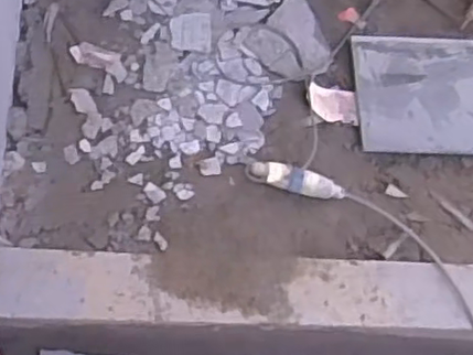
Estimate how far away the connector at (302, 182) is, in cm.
148.3
